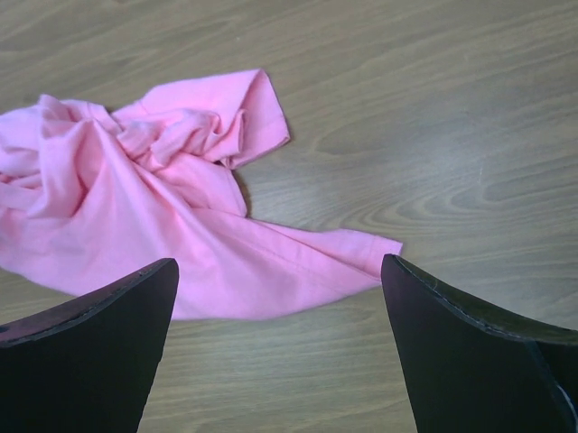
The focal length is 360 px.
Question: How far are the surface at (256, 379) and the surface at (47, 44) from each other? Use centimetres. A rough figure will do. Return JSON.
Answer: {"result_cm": 42}

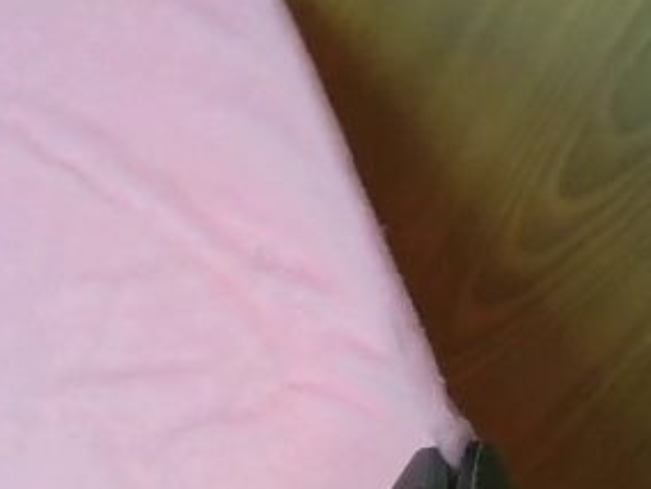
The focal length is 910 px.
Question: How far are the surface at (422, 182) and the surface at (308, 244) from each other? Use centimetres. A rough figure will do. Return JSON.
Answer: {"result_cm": 4}

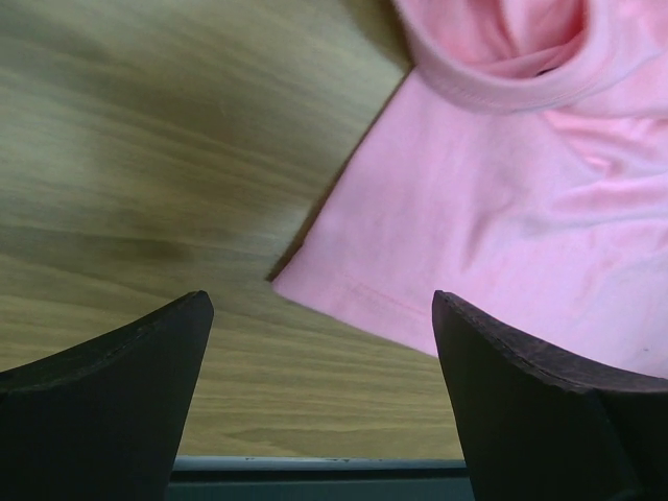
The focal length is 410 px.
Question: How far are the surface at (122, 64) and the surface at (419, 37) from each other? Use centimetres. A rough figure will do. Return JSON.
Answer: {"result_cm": 10}

